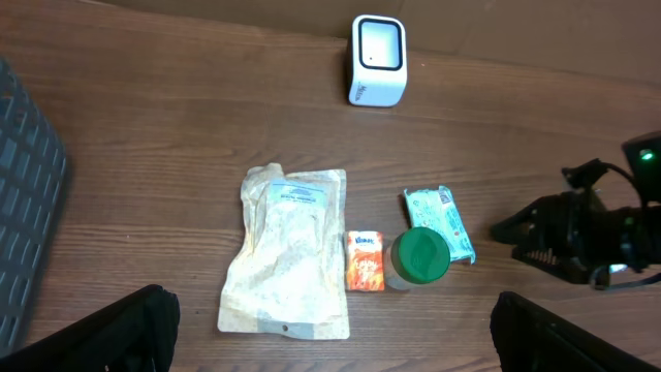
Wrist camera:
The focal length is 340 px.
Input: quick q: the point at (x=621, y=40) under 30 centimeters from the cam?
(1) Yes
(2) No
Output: 2
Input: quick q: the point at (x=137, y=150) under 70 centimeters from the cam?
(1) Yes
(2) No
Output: 1
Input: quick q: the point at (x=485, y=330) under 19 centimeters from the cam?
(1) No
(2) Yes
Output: 1
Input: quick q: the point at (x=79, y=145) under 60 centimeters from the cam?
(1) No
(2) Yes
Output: 2
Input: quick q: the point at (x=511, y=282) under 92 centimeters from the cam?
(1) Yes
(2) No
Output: 1
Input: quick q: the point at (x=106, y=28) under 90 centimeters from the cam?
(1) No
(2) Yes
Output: 2
